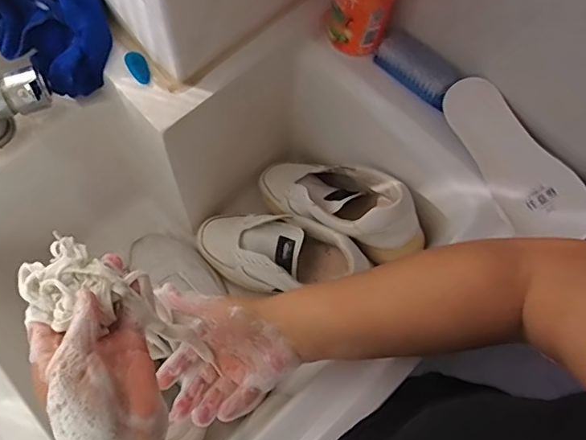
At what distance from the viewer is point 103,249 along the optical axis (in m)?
0.677

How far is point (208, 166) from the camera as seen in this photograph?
707 mm

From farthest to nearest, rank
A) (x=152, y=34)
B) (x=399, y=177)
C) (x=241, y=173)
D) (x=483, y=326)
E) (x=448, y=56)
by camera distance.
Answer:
(x=241, y=173) > (x=399, y=177) > (x=448, y=56) > (x=152, y=34) > (x=483, y=326)

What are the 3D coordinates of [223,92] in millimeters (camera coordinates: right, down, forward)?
(-94, -169, 675)

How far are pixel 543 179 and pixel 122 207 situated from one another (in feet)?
1.664

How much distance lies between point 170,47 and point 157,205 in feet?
0.848

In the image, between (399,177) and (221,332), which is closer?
(221,332)

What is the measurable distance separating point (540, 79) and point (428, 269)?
0.731 ft

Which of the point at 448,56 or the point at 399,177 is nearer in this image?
the point at 448,56

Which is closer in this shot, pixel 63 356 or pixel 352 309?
pixel 63 356

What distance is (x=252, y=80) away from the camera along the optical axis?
665mm

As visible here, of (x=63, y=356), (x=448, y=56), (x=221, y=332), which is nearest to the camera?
(x=63, y=356)

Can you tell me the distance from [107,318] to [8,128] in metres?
0.295

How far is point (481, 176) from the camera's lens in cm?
52.7

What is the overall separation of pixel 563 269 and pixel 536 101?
21.5 centimetres

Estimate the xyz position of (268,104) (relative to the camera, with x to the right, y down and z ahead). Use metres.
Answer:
(-0.033, -0.155, 0.679)

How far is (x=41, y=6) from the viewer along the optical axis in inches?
19.70

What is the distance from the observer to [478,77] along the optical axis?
526 millimetres

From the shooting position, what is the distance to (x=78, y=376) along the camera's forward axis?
0.308 m

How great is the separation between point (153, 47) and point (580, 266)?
0.424m

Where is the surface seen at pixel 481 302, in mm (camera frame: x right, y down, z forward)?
(136, 60, 373)

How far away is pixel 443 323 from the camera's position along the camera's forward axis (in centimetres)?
38.1

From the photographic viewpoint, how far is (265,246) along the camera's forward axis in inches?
23.88
